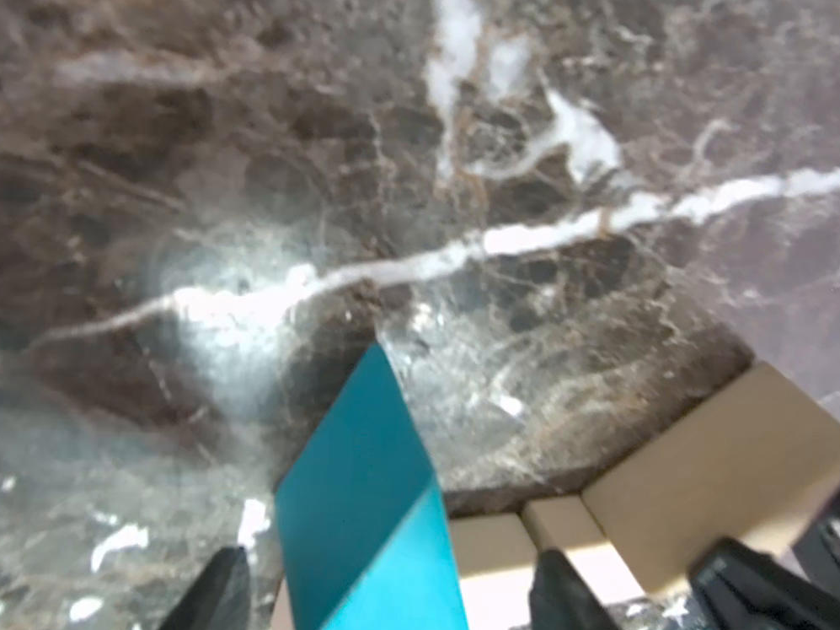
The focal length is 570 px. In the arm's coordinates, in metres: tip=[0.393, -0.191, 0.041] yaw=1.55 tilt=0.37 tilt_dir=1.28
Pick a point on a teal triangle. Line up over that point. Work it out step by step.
Teal triangle: pixel (371, 529)
Going straight down, the gripper lands at: (390, 583)
Gap right in the picture ≈ -0.003 m
Gap up in the picture ≈ 0.017 m
Picture right, in the arm's axes = (cos(yaw), sin(yaw)) = (cos(1.55), sin(1.55)) = (0.021, 1.000)
Picture up, in the arm's axes = (-sin(yaw), cos(yaw)) = (-1.000, 0.021)
Move = gap right · picture right + gap up · picture up = -0.003 · (0.021, 1.000) + 0.017 · (-1.000, 0.021) = (-0.017, -0.003) m
Goal = tip + move = (0.393, -0.191) + (-0.017, -0.003) = (0.376, -0.194) m
Distance to move = √((-0.017)² + (-0.003)²) = 0.017 m
Lined up before moving (within 0.02 m)? 0.017 < 0.02, so yes
